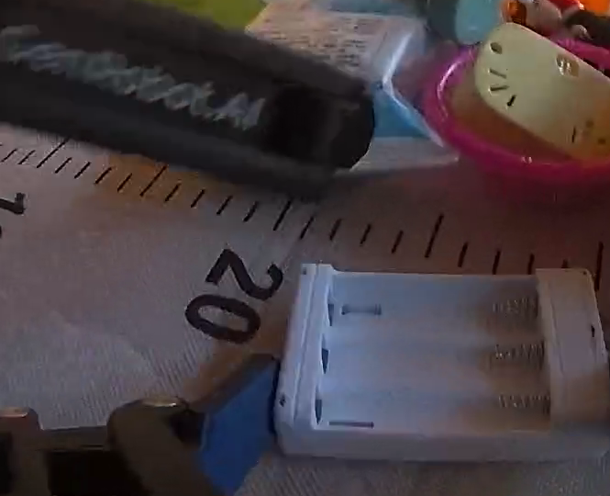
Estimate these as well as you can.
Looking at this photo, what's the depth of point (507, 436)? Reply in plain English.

About 125mm.

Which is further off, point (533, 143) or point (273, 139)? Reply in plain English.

My answer is point (533, 143).

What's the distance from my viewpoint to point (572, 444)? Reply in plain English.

About 120mm from the camera.

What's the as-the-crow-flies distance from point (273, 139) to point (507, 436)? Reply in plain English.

The distance is about 73mm.

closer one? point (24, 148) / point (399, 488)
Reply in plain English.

Point (399, 488).

